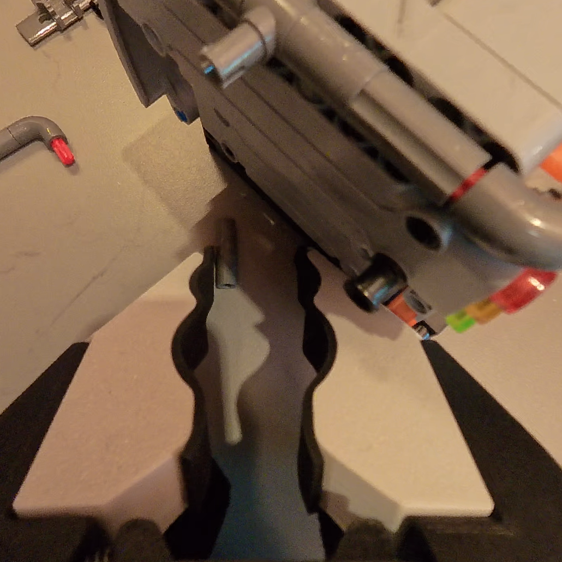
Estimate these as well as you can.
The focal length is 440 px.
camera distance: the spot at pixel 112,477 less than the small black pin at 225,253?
Yep.

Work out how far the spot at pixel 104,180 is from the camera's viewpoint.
Approximately 16.3 centimetres.

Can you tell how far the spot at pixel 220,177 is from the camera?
Approximately 16.4 centimetres.

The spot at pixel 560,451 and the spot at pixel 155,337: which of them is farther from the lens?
The spot at pixel 560,451.

